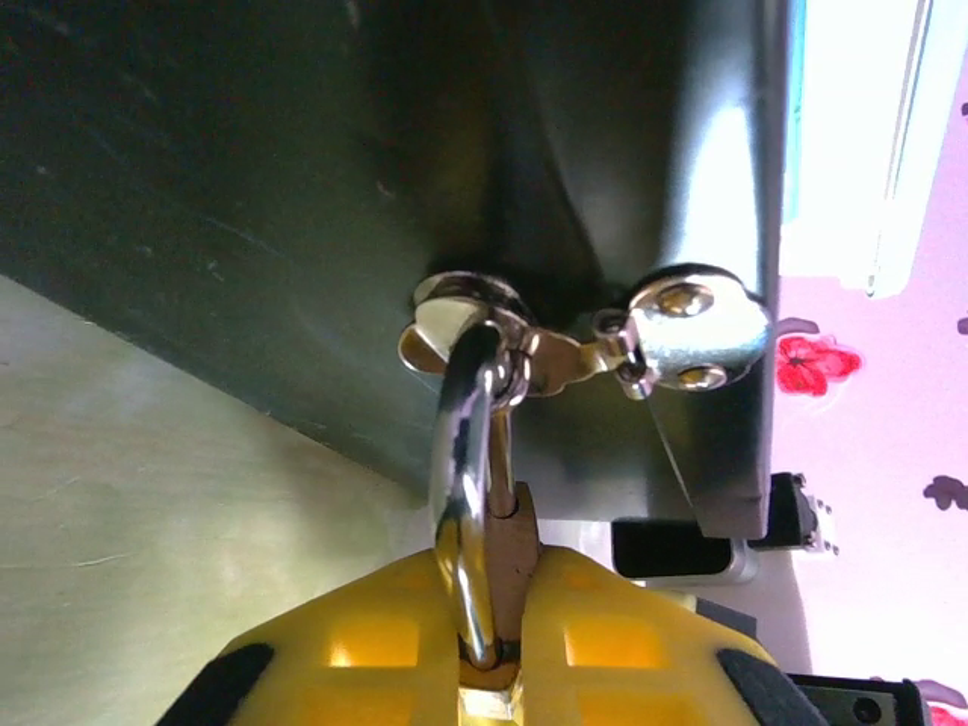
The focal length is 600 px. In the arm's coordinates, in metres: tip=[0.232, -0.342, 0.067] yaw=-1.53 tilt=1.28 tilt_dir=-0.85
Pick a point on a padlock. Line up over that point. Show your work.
Padlock: at (463, 454)
Spot straight below the gripper: (249, 527)
Error right in the picture ≈ -0.034 m (as if seen from straight overhead; perspective puts the point's pixel right of the landing spot)
Error up in the picture ≈ 0.015 m
Picture right, in the arm's axes = (cos(yaw), sin(yaw)) = (cos(-1.53), sin(-1.53)) = (0.041, -0.999)
Picture up, in the arm's axes = (-sin(yaw), cos(yaw)) = (0.999, 0.041)
Move = error right × picture right + error up × picture up = -0.034 × (0.041, -0.999) + 0.015 × (0.999, 0.041) = (0.014, 0.035) m
Target = tip + move = (0.232, -0.342) + (0.014, 0.035) = (0.246, -0.307) m
Length of the move = √(0.014² + 0.035²) = 0.038 m
Lined up before the move (within 0.02 m)? 0.038 ≥ 0.02, so no
